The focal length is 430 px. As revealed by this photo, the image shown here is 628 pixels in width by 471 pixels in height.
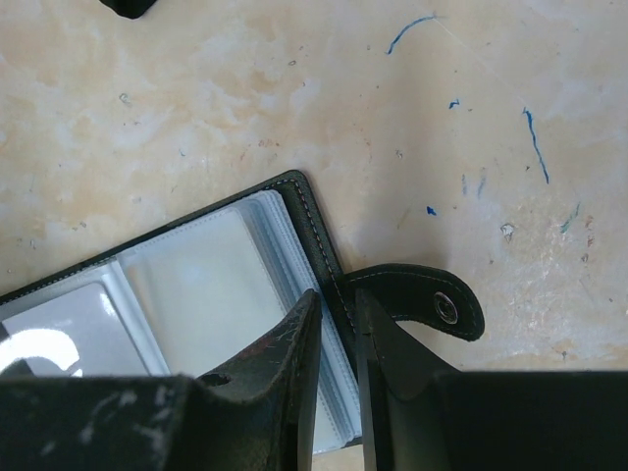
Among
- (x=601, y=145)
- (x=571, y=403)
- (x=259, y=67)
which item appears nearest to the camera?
(x=571, y=403)

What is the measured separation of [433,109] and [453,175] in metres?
0.023

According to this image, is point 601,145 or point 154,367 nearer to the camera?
point 601,145

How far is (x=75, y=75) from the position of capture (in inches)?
6.83

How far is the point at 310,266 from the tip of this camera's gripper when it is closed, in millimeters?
16

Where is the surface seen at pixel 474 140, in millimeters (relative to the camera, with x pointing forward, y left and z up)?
(134, -52, 31)

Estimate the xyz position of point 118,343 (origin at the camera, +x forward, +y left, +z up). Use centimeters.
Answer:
(17.7, 7.8, -4.4)

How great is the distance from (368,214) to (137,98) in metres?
0.099

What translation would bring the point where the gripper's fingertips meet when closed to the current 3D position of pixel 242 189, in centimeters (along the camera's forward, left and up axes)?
(1.2, 3.5, 3.8)

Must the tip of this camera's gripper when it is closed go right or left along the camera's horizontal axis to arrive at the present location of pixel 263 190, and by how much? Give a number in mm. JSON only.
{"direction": "left", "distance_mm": 27}

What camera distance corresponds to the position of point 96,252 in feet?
0.605

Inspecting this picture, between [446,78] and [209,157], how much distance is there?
0.089 meters

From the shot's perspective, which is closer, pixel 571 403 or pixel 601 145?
pixel 571 403

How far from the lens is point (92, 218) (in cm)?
18.2

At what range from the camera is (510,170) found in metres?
0.132

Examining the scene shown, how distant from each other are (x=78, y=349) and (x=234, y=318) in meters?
0.069

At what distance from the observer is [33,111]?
0.182 meters

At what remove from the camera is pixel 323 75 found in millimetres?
145

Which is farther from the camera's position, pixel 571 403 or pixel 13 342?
pixel 13 342

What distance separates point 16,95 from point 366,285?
0.531 feet

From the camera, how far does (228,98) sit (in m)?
0.157

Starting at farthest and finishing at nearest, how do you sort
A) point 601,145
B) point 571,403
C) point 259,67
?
1. point 259,67
2. point 601,145
3. point 571,403

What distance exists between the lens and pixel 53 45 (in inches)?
6.85

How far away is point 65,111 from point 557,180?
0.186 metres

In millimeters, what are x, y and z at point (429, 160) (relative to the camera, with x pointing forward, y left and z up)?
(139, -39, 25)

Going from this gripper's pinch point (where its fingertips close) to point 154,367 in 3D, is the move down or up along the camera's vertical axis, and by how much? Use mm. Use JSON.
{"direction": "down", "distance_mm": 32}

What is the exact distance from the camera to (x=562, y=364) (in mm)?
137
